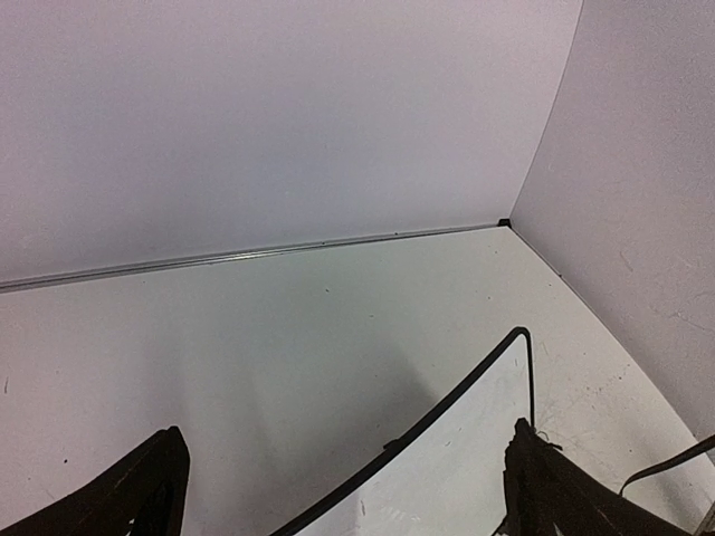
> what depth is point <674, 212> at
Roughly 47.3 cm.
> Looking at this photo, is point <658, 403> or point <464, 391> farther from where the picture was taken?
Point <658, 403>.
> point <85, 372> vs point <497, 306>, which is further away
Point <497, 306>.
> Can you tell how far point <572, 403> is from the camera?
Roughly 45.6 cm.
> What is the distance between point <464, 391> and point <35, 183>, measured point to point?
Roughly 61.0 cm.
